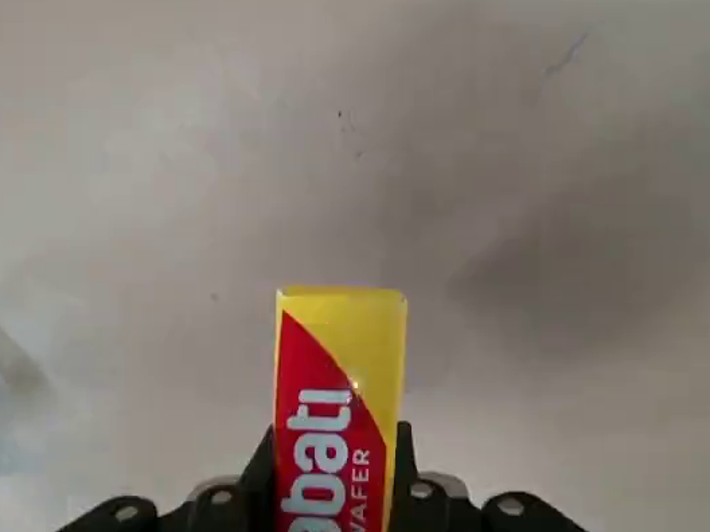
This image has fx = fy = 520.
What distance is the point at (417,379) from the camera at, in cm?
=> 43 centimetres
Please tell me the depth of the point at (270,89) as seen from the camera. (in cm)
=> 34 centimetres
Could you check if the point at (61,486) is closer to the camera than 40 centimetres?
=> no
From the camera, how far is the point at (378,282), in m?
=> 0.39 metres
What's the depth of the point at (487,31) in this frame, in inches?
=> 11 inches
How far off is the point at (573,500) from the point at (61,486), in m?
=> 0.72 metres
